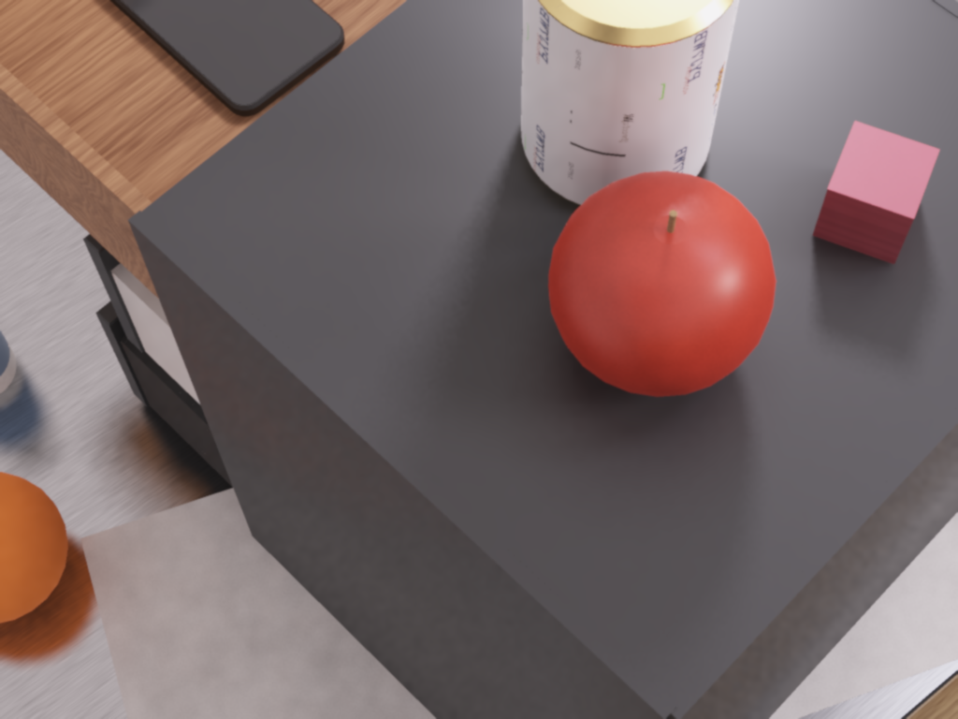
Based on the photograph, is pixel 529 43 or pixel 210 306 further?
pixel 210 306

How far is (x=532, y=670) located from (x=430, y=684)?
20.4 cm

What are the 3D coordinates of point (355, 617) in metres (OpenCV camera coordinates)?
(-0.066, 0.136, 0.857)

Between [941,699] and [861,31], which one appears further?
[941,699]

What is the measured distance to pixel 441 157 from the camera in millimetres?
636

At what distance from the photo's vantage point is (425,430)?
22.95 inches

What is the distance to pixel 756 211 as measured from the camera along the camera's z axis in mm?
623

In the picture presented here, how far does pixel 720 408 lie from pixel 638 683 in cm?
10.7

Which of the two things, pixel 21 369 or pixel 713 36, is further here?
pixel 21 369

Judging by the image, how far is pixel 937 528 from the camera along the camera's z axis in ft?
2.94

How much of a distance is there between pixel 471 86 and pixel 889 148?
0.547ft

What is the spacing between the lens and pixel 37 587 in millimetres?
873

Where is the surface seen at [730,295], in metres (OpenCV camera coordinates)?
(0.083, -0.021, 0.534)

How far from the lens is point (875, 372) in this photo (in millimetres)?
591

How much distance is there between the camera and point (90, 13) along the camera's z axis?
0.81m

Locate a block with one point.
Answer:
[875, 192]

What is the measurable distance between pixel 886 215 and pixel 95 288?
1.876 ft

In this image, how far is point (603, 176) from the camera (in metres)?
0.60
